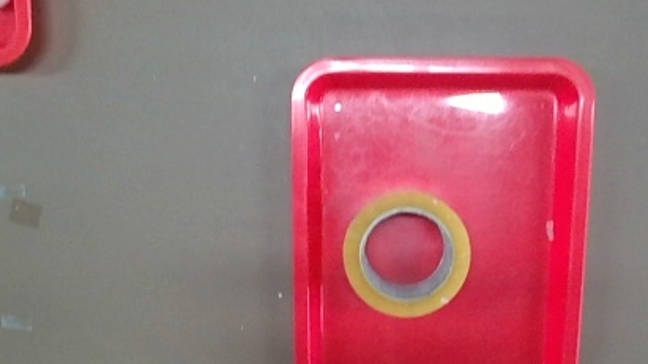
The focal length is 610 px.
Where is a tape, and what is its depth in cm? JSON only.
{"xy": [398, 300], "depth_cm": 54.3}
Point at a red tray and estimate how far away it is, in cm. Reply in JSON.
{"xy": [489, 137], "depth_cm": 56.0}
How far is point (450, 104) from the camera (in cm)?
55.6
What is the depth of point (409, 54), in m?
0.55
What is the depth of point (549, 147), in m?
0.56
